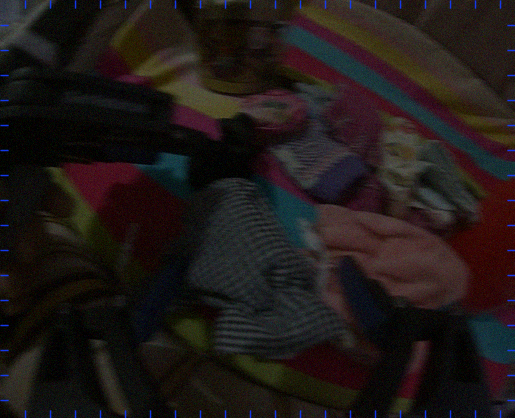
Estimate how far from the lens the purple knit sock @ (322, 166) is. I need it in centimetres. 19.2 cm
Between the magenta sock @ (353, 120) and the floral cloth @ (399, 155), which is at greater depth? The magenta sock
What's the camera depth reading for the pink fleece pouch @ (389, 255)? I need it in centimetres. 14.3 cm
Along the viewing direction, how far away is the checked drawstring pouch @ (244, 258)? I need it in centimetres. 11.8 cm
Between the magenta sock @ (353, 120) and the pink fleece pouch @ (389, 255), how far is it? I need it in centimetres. 14.4 cm
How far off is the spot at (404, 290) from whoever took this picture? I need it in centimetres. 12.7 cm
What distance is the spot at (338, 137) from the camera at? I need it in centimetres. 20.9 cm
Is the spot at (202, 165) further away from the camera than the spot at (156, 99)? Yes
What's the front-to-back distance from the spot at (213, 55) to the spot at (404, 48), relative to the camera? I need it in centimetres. 7.6 cm
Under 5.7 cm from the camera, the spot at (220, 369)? No
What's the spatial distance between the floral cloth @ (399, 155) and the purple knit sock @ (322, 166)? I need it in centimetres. 7.6 cm
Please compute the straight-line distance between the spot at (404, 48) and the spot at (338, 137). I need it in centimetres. 37.9 cm
